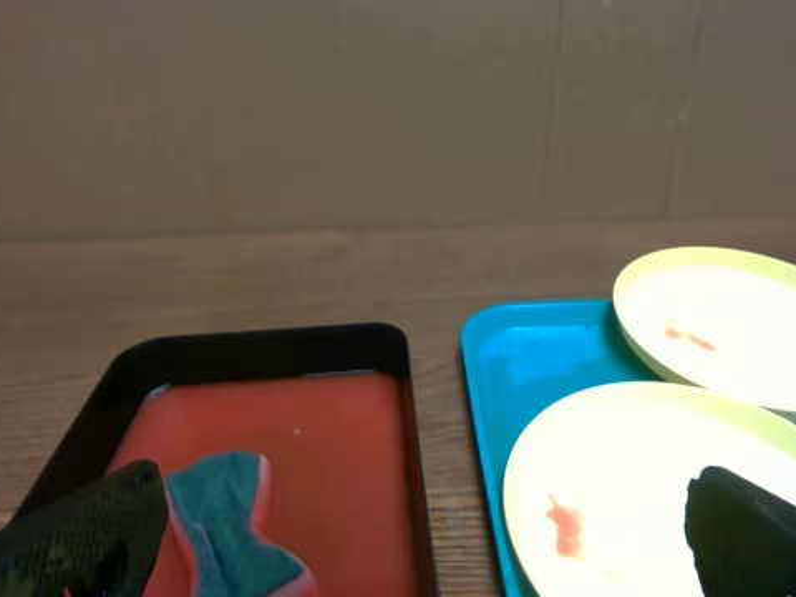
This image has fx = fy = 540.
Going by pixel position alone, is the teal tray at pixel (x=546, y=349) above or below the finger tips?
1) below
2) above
2
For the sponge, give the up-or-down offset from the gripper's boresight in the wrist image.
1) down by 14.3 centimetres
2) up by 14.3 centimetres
1
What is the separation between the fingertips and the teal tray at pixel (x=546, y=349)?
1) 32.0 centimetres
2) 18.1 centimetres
1
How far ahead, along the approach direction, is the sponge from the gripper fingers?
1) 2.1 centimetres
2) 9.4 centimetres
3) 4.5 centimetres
2
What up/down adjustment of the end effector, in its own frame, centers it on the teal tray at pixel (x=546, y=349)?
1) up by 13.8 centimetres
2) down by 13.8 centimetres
2
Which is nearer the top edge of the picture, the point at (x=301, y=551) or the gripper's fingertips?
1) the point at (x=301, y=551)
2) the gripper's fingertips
2
